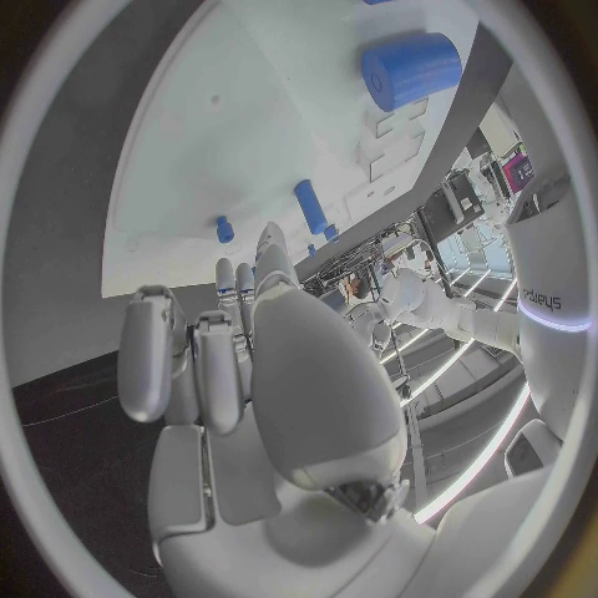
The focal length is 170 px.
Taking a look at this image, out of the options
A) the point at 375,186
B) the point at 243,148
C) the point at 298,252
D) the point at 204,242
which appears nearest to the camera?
the point at 243,148

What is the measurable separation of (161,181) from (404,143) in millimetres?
195

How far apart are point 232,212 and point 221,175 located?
0.038 m

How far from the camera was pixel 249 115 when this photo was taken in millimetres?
64

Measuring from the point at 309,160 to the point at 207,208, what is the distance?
0.273 ft

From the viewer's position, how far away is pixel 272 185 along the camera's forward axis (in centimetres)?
12.1

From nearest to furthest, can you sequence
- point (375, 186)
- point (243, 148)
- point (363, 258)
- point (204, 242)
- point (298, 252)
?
point (243, 148) → point (204, 242) → point (375, 186) → point (298, 252) → point (363, 258)

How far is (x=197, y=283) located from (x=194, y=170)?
18.7 centimetres

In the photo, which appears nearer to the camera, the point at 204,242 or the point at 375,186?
the point at 204,242

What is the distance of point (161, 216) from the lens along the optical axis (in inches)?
3.51

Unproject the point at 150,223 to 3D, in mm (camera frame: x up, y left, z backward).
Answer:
(42, 100, -88)

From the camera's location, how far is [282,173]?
0.115m

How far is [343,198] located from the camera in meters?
0.216

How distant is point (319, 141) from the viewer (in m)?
0.108

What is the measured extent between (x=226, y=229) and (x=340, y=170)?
0.126 metres

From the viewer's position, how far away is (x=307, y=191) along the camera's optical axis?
133mm

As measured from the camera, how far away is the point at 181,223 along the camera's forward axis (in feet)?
0.349

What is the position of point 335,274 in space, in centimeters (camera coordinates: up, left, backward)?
(9.8, -22.4, -86.6)

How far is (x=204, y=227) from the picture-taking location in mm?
125

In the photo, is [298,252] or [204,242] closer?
[204,242]

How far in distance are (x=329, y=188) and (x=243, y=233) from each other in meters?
0.107

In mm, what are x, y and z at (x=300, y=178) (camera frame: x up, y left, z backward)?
(81, -7, -130)

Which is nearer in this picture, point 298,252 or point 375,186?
point 375,186
